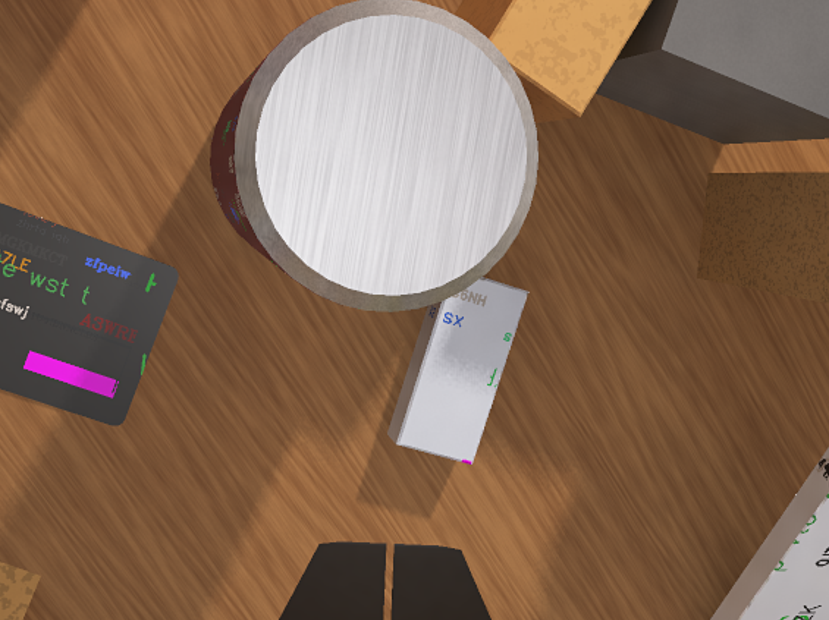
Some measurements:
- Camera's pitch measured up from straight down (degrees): 15
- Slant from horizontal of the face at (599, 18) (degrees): 0
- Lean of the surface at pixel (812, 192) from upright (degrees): 0
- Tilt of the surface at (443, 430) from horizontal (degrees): 0
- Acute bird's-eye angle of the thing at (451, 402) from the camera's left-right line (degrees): 72
